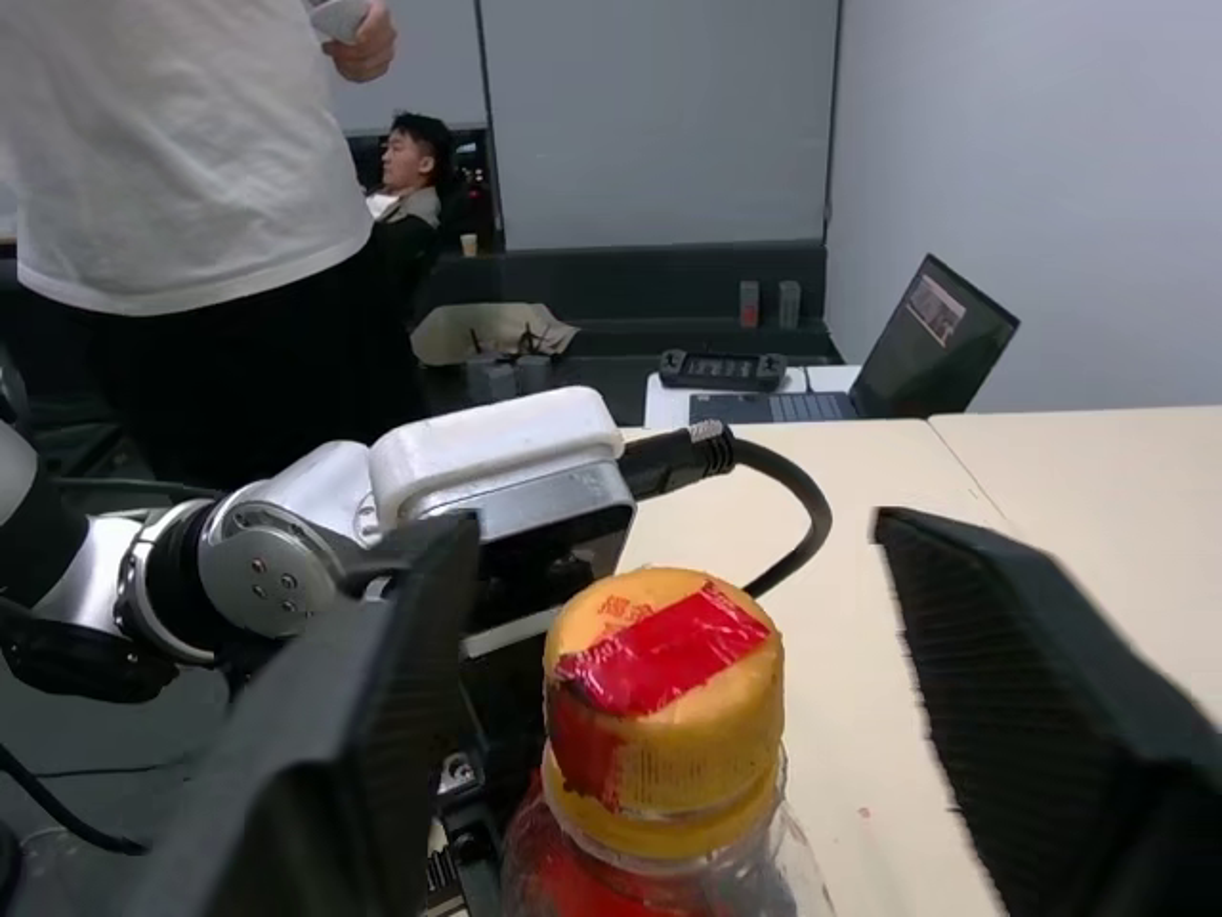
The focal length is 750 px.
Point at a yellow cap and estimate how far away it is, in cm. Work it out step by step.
Pixel: (684, 774)
Edges: (660, 856), (665, 570)
Apparent size = √((665 - 660)² + (856 - 570)²) = 286 px
True size ≈ 3.5 cm
Distance = focal length × true size / apparent size = 750 × 3.5 / 286 = 9.2 cm
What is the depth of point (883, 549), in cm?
9.5
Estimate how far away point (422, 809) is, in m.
0.076
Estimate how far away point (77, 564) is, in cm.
30.1
